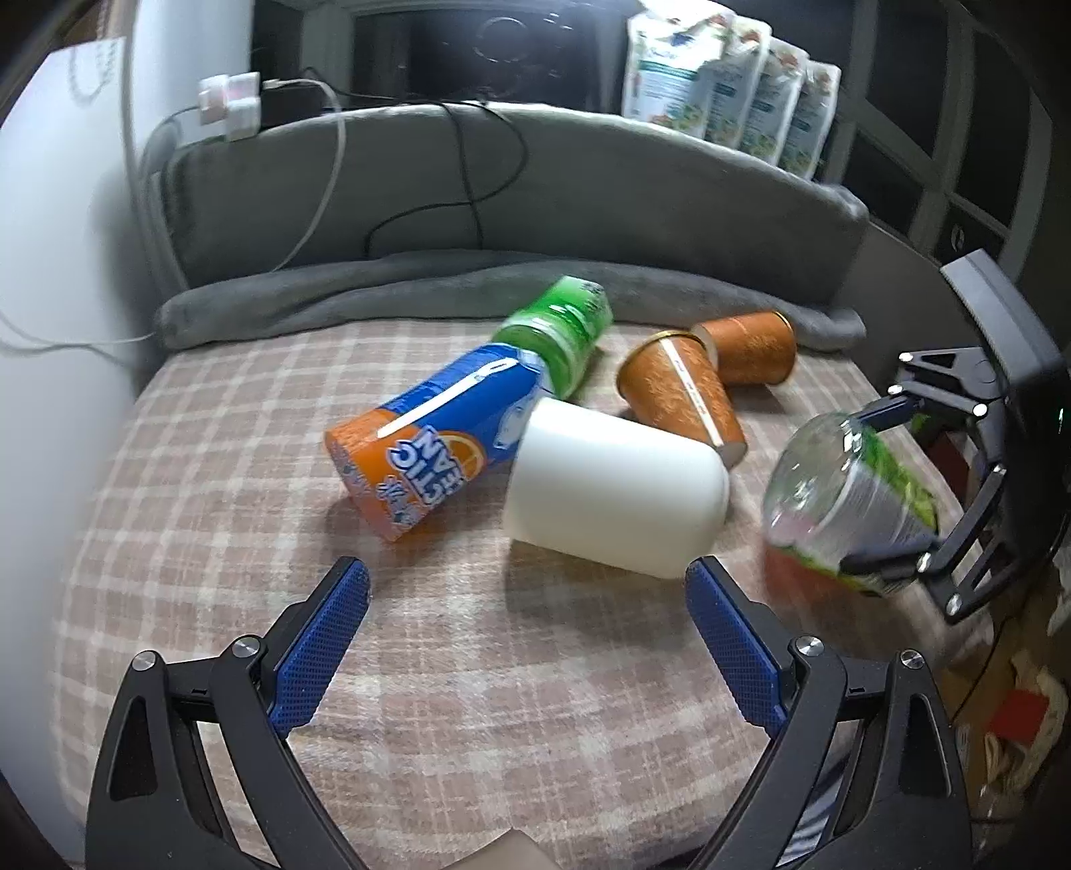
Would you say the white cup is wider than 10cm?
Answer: Nope.
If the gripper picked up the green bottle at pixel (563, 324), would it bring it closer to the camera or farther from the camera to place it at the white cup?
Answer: Closer.
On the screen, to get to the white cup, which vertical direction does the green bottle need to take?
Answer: Down.
